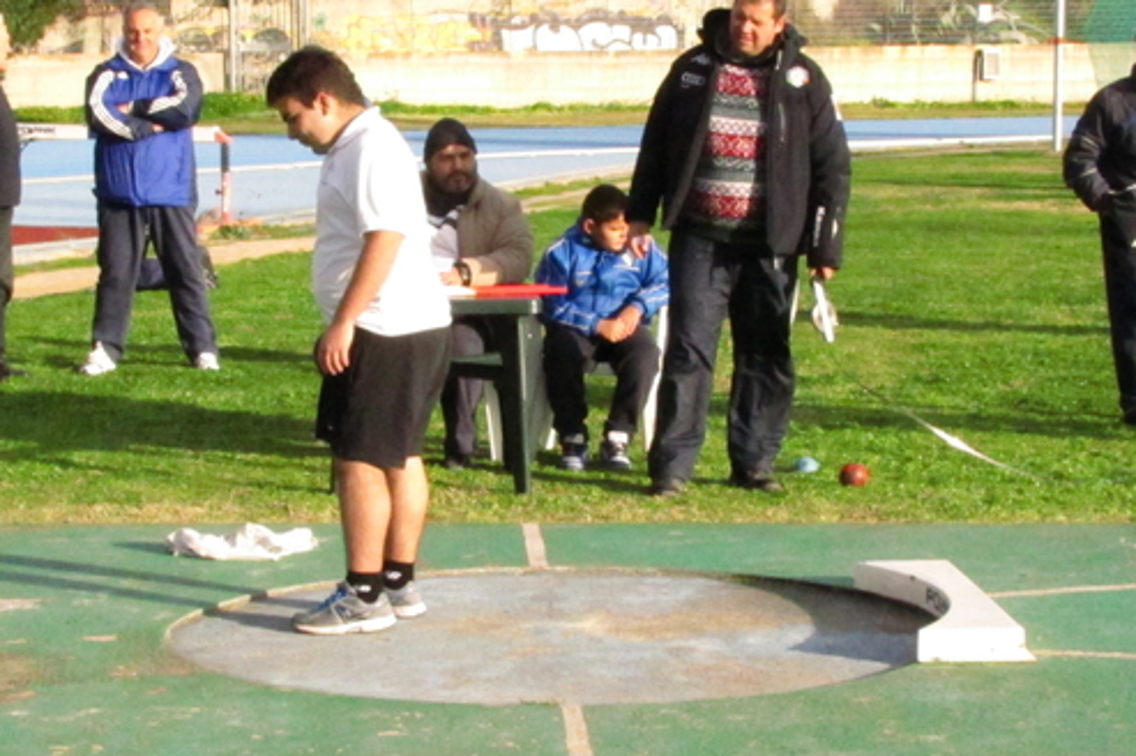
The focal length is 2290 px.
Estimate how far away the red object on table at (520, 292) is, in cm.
885.9
